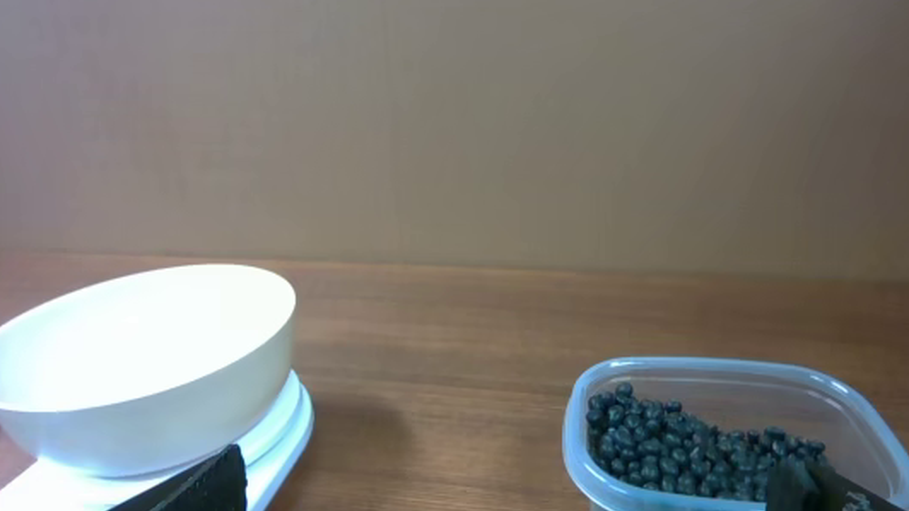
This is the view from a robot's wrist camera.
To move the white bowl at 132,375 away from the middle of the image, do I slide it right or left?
Left.
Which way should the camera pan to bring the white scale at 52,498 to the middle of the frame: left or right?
Left.
